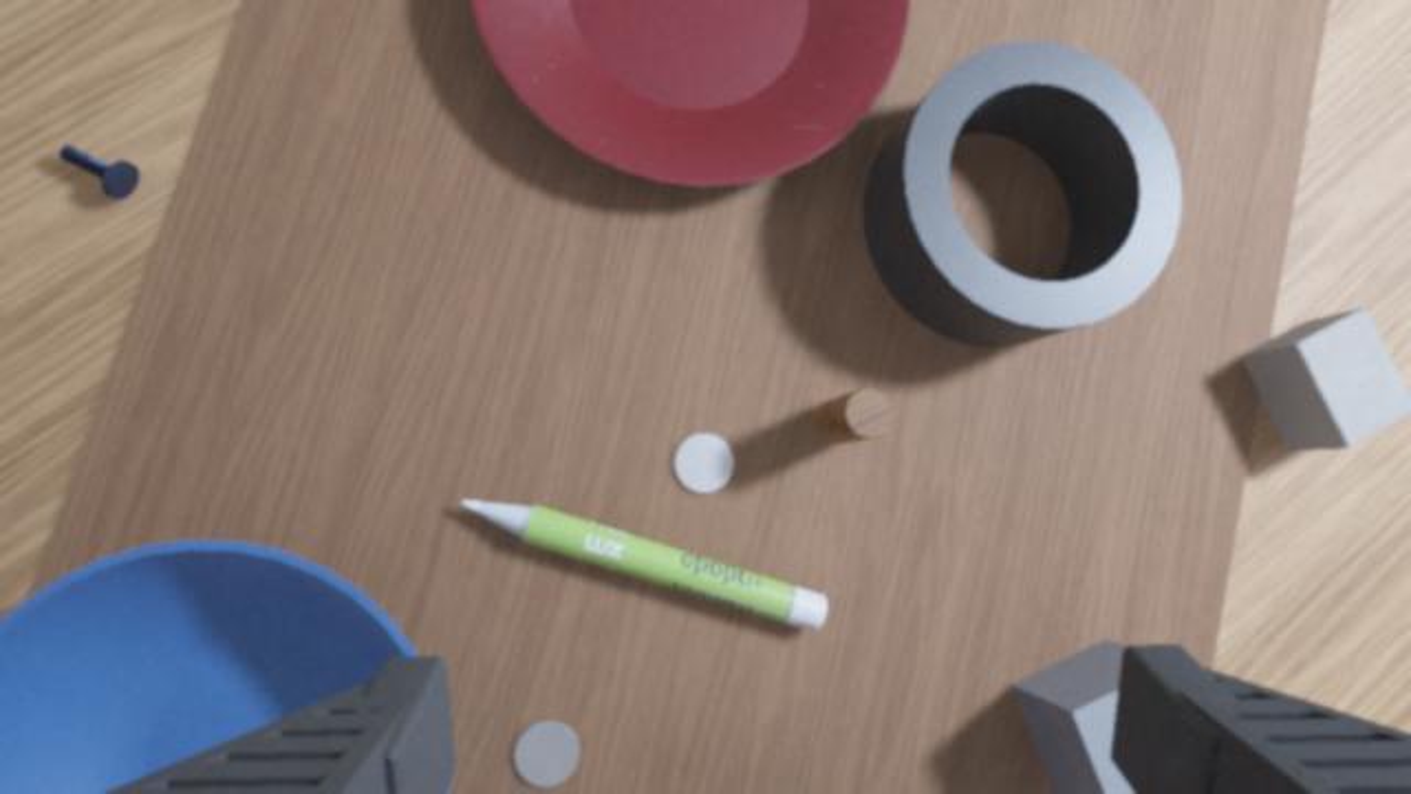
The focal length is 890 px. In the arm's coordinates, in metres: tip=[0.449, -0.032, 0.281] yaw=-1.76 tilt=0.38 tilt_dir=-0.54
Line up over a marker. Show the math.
Marker: at (658, 563)
Spot straight below the gripper: (643, 558)
Offset right in the image ≈ 0.005 m
Offset up in the image ≈ -0.002 m
Image right, in the arm's axes = (cos(yaw), sin(yaw)) = (cos(-1.76), sin(-1.76)) = (-0.188, -0.982)
Image up, in the arm's axes = (-sin(yaw), cos(yaw)) = (0.982, -0.188)
Move = offset right × image right + offset up × image up = 0.005 × (-0.188, -0.982) + (-0.002) × (0.982, -0.188) = (-0.003, -0.005) m
New position = tip + move = (0.449, -0.032) + (-0.003, -0.005) = (0.446, -0.037) m
Length of the move = √((-0.003)² + (-0.005)²) = 0.006 m
Lined up before the move (within 0.02 m)? 0.006 < 0.02, so yes
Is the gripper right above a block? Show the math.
Block: at (1076, 720)
Spot straight below the gripper: (643, 558)
Offset right in the image ≈ 0.149 m
Offset up in the image ≈ -0.057 m
Image right, in the arm's axes = (cos(yaw), sin(yaw)) = (cos(-1.76), sin(-1.76)) = (-0.188, -0.982)
Image up, in the arm's axes = (-sin(yaw), cos(yaw)) = (0.982, -0.188)
Move = offset right × image right + offset up × image up = 0.149 × (-0.188, -0.982) + (-0.057) × (0.982, -0.188) = (-0.084, -0.136) m
New position = tip + move = (0.449, -0.032) + (-0.084, -0.136) = (0.365, -0.168) m
Length of the move = √((-0.084)² + (-0.136)²) = 0.160 m
Lined up (within 0.02 m)? 0.160 ≥ 0.02, so no
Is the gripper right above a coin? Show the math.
Coin: at (704, 462)
Spot straight below the gripper: (643, 558)
Offset right in the image ≈ 0.025 m
Offset up in the image ≈ 0.035 m
Image right, in the arm's axes = (cos(yaw), sin(yaw)) = (cos(-1.76), sin(-1.76)) = (-0.188, -0.982)
Image up, in the arm's axes = (-sin(yaw), cos(yaw)) = (0.982, -0.188)
Move = offset right × image right + offset up × image up = 0.025 × (-0.188, -0.982) + 0.035 × (0.982, -0.188) = (0.030, -0.031) m
New position = tip + move = (0.449, -0.032) + (0.030, -0.031) = (0.479, -0.063) m
Length of the move = √(0.030² + (-0.031)²) = 0.043 m
Lined up (within 0.02 m)? 0.043 ≥ 0.02, so no
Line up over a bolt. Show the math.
Bolt: at (111, 175)
Spot straight below the gripper: (643, 558)
Offset right in the image ≈ -0.188 m
Offset up in the image ≈ 0.137 m
Image right, in the arm's axes = (cos(yaw), sin(yaw)) = (cos(-1.76), sin(-1.76)) = (-0.188, -0.982)
Image up, in the arm's axes = (-sin(yaw), cos(yaw)) = (0.982, -0.188)
Move = offset right × image right + offset up × image up = -0.188 × (-0.188, -0.982) + 0.137 × (0.982, -0.188) = (0.170, 0.159) m
New position = tip + move = (0.449, -0.032) + (0.170, 0.159) = (0.619, 0.127) m
Length of the move = √(0.170² + 0.159²) = 0.233 m
Lined up before the move (within 0.02 m)? 0.233 ≥ 0.02, so no
